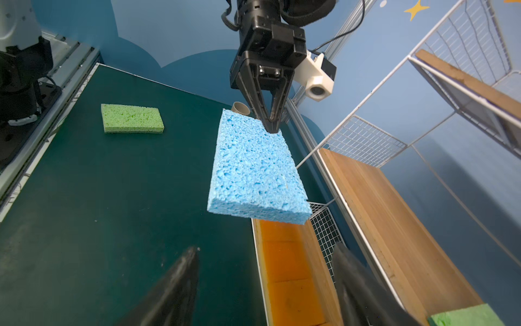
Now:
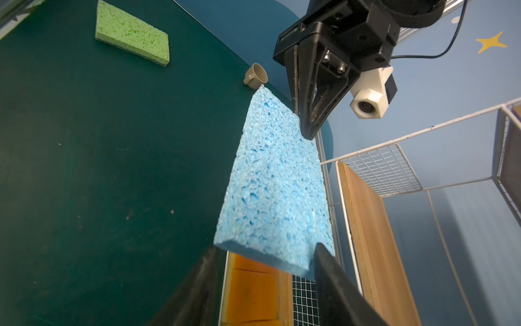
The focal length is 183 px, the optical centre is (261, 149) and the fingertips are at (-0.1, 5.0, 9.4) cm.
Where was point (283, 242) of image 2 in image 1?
[256, 195]
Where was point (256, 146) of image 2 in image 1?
[224, 146]
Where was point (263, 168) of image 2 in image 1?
[232, 158]
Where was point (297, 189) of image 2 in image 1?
[265, 165]
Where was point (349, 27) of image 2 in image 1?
[266, 45]
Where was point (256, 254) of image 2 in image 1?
[236, 205]
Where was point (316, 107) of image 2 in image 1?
[273, 107]
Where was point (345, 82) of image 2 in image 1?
[285, 80]
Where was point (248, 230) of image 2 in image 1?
[226, 192]
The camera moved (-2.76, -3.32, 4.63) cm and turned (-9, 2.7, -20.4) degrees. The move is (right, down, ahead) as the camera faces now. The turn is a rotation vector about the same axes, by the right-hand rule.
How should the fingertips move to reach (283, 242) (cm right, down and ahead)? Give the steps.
In image 1: (256, 195)
Lens distortion: small
With the camera's turn undone = (256, 195) rotated by (9, -2.7, 20.4) degrees = (237, 160)
Disparity in y = 160 - 242 = -82 px
Pixels from centre = 160 - 149 = 11 px
Depth = (focal length * move down - pixels from centre * move ahead) / disparity = (183 * (-3.32) - 11 * 4.63) / (-82) = (-607.56 - 50.93) / (-82) = -658.49 / (-82) = 8.0 cm
Right of the camera: about 0.9 cm
Down from the camera: about 3.8 cm
From the fingertips = (right, down, depth) - fingertips = (0.9, 3.8, 8.0) - (-0.1, 5.0, 9.4) = (1.0, -1.2, -1.4) cm
Between the fingers? maybe
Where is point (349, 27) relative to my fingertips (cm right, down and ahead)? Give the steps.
In image 1: (266, 45)
Lens distortion: small, but non-square pixels can throw off triangulation
Estimated depth: about 14.9 cm
Right of the camera: about 7.1 cm
Down from the camera: about -9.2 cm
From the fingertips = (right, down, depth) - fingertips = (7.1, -9.2, 14.9) - (-0.1, 5.0, 9.4) = (7.2, -14.2, 5.5) cm
Between the fingers? no
